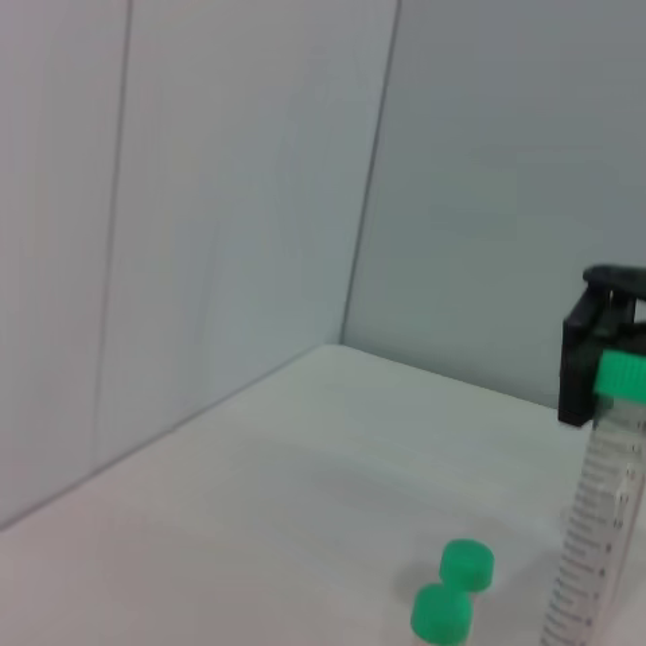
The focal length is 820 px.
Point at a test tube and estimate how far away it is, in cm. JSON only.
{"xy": [440, 622], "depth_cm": 28.3}
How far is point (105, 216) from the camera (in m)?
0.466
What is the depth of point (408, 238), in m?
0.841
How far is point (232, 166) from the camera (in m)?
0.576
